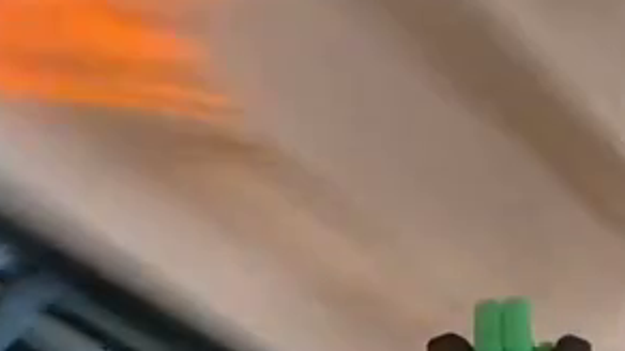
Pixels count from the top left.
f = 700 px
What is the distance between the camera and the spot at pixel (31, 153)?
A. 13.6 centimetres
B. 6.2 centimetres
A.
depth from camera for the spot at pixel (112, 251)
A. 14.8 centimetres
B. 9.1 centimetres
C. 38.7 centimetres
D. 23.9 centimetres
A.
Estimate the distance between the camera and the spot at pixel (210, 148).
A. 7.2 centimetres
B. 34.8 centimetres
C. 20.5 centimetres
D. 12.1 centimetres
D.
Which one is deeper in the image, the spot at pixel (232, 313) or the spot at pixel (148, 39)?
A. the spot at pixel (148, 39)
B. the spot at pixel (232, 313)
B.
